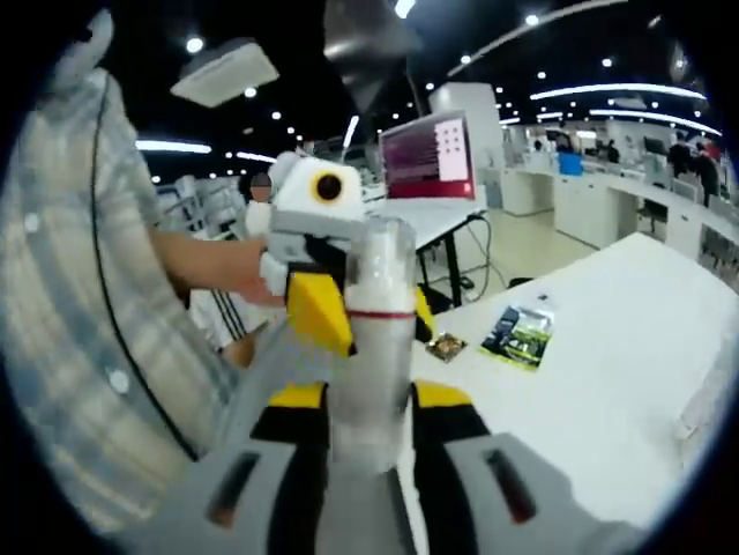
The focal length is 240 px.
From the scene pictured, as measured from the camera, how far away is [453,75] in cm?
312.7

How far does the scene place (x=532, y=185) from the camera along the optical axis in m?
2.820

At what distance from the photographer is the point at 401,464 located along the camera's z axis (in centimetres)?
23.1

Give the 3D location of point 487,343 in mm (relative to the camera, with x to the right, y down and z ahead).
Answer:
(206, 119, 376)

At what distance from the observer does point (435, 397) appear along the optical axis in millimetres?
90

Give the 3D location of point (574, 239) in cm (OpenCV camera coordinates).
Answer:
(235.1, -41.1, 202.0)

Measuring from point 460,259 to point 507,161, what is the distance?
231.7 cm

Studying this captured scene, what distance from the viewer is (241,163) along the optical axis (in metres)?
4.522

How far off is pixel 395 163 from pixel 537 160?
3.069 meters

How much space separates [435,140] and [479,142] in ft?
13.751

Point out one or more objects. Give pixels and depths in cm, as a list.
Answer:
- small dark sachet [445,345]: 40.9 cm
- bottle [374,335]: 9.3 cm

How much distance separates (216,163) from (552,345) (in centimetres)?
593.5

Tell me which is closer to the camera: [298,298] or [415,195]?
[298,298]

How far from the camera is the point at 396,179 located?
67.5 centimetres

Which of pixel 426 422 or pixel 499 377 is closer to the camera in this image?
pixel 426 422

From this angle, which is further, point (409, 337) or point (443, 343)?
point (443, 343)

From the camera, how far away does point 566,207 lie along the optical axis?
79.13 inches

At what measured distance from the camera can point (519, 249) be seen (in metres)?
2.189
